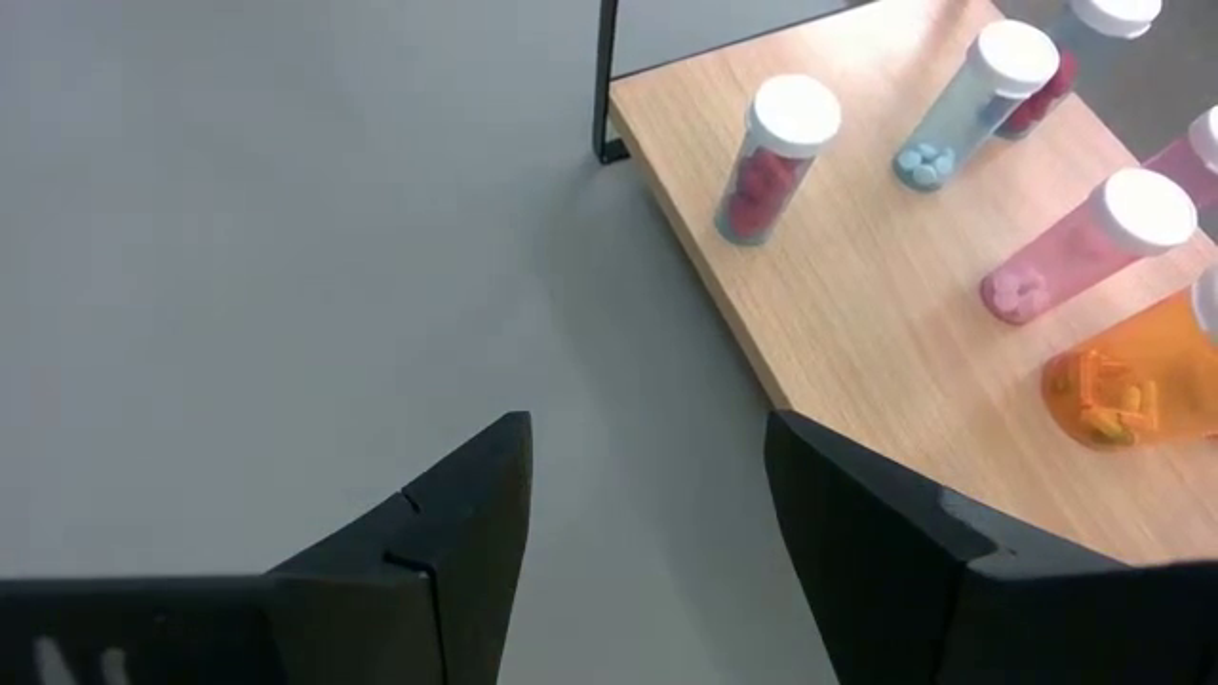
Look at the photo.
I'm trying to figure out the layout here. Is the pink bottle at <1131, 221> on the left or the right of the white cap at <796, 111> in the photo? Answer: Right
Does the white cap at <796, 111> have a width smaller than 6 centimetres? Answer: Yes
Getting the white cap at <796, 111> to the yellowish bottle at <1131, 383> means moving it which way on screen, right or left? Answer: Right
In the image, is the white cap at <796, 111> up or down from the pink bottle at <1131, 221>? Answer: Up
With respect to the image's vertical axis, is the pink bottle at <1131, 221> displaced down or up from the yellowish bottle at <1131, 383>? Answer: Up
